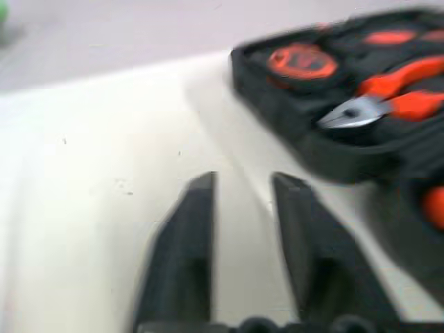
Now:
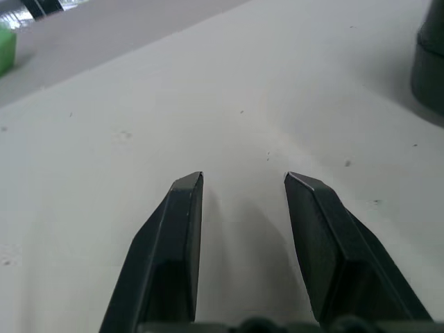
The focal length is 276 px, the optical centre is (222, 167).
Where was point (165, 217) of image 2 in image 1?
on the gripper
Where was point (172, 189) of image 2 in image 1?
on the gripper
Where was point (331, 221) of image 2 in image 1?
on the gripper
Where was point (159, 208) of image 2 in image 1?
on the gripper
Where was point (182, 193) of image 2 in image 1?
on the gripper
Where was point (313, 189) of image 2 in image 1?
on the gripper
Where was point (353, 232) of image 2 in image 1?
on the gripper
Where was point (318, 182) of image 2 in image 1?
on the gripper
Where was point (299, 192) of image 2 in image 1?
on the gripper
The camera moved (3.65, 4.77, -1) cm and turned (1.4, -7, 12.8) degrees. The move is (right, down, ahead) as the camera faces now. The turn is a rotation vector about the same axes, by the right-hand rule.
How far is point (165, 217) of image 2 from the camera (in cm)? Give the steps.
Match in image 1: it moves with the camera, so can't triangulate
Depth ≈ 6.9 cm
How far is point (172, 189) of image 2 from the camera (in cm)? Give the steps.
Match in image 1: it moves with the camera, so can't triangulate
Depth ≈ 8.2 cm
